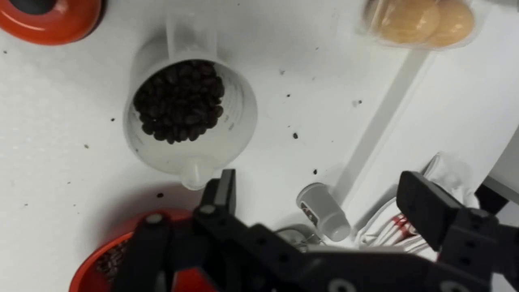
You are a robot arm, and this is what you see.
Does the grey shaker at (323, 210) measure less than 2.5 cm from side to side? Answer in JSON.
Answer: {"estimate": false}
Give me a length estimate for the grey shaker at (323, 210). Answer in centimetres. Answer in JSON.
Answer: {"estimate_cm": 7.8}
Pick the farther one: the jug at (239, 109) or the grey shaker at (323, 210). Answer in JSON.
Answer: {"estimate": "grey shaker"}
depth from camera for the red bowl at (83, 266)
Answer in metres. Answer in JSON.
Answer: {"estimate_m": 0.244}
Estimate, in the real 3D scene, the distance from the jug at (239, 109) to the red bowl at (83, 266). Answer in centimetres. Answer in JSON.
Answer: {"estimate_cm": 18.3}
